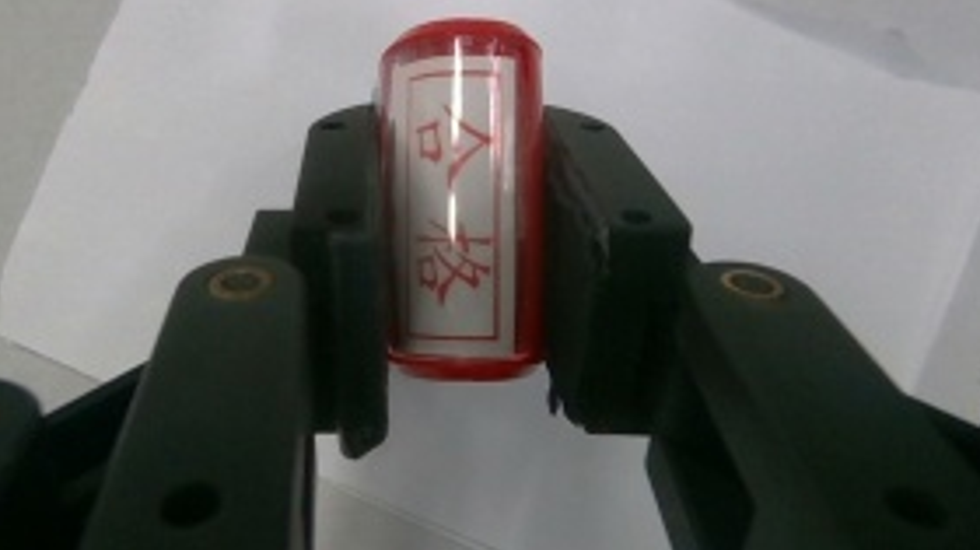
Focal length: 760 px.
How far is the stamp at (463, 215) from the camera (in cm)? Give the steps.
Physical size ≈ 4.8 cm
Opposite edges: (455, 19), (470, 379)
Apparent size = √((470 − 455)² + (379 − 19)²) = 360 px
Depth = focal length × physical size / apparent size = 760 × 4.8 / 360 = 10.1 cm
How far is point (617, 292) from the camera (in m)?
0.084
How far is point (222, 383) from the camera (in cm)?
6.5
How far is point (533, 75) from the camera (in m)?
0.104
